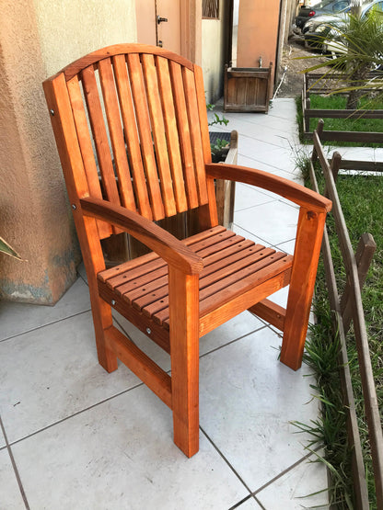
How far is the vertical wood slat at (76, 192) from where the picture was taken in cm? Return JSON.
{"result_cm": 177}

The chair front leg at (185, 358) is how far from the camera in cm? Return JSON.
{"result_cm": 163}

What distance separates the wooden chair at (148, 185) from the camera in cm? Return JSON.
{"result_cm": 197}

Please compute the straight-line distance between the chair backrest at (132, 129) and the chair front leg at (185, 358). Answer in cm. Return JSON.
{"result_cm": 75}

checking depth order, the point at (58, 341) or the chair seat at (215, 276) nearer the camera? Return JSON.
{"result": "chair seat at (215, 276)"}

